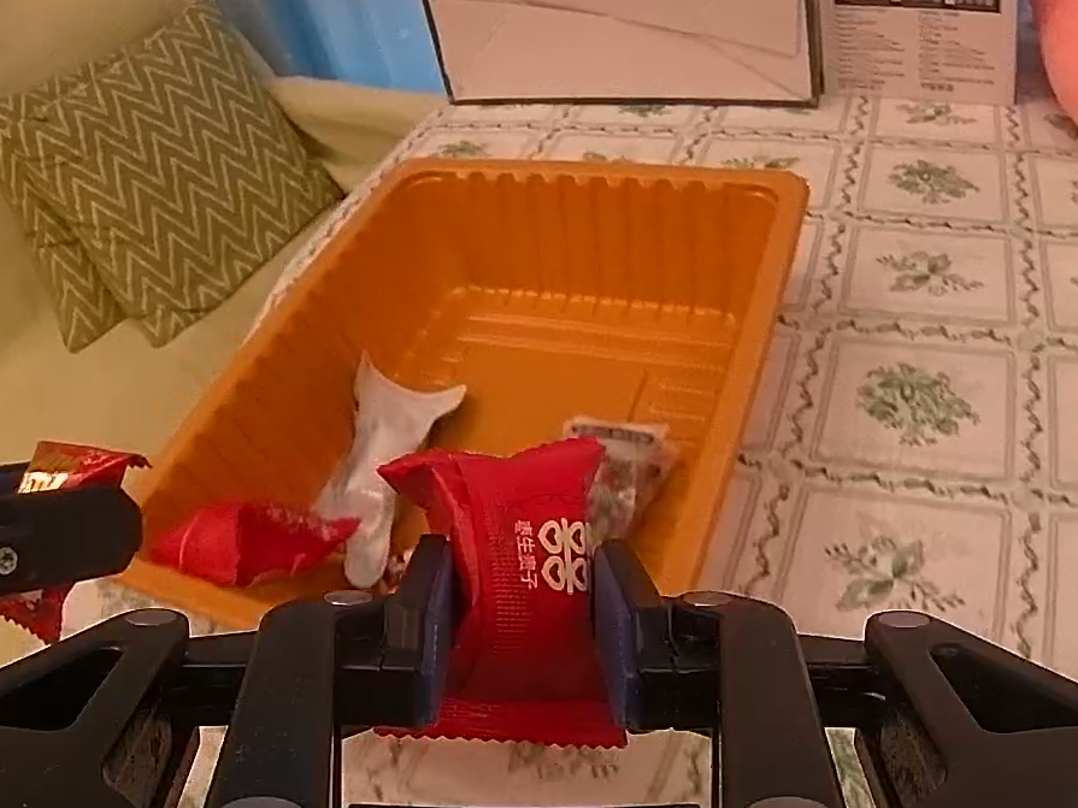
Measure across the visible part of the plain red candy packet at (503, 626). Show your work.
Real size ≈ 4.8 cm
Edges: (491, 457), (512, 740)
Size in pixels = √((512 - 491)² + (740 - 457)²) = 284 px
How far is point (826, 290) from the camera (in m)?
0.42
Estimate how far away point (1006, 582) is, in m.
0.28
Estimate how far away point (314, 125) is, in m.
1.25
